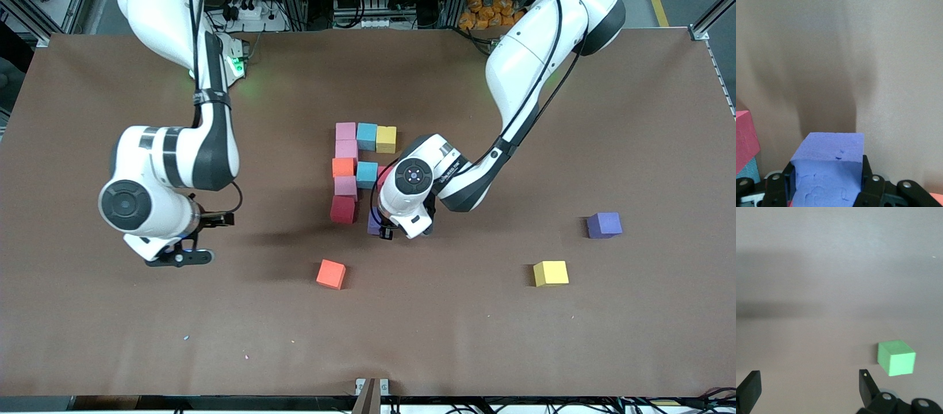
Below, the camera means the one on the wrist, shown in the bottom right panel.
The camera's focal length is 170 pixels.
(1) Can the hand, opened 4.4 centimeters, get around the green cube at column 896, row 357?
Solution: no
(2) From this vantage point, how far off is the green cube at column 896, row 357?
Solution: 37.5 centimeters
